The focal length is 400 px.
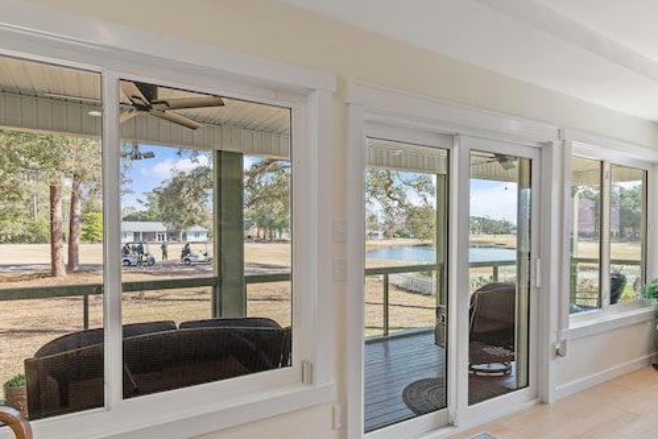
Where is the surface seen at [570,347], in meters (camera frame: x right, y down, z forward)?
(2.02, 1.08, 3.38)

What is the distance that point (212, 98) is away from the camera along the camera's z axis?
6.47ft

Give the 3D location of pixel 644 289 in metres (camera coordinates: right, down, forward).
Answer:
(3.32, 0.75, 4.33)

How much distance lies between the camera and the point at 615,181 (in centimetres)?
405

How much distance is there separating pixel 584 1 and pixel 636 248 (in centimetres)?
313

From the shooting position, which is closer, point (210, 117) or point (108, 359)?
point (108, 359)

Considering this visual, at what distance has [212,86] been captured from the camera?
6.22 ft

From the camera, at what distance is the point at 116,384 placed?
1.64m

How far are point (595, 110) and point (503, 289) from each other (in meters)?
1.82

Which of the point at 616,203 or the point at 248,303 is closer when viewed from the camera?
the point at 248,303

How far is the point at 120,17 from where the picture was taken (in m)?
1.60

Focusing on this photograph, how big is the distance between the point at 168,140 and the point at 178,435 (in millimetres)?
1412

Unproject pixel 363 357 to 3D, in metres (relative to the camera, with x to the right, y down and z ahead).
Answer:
(0.19, 0.79, 2.24)

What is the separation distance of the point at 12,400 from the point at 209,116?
1704 mm

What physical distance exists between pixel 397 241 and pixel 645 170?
3439mm

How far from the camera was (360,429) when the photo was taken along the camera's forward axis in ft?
7.20

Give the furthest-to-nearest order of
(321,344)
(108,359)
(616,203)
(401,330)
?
1. (616,203)
2. (401,330)
3. (321,344)
4. (108,359)

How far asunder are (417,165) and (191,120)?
4.75 ft

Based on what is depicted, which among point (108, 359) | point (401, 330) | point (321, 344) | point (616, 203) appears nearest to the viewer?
point (108, 359)

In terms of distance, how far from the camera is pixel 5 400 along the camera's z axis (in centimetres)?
186

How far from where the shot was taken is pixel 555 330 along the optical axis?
3.24 meters

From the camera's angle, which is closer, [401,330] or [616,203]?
[401,330]

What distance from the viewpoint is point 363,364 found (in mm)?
2243
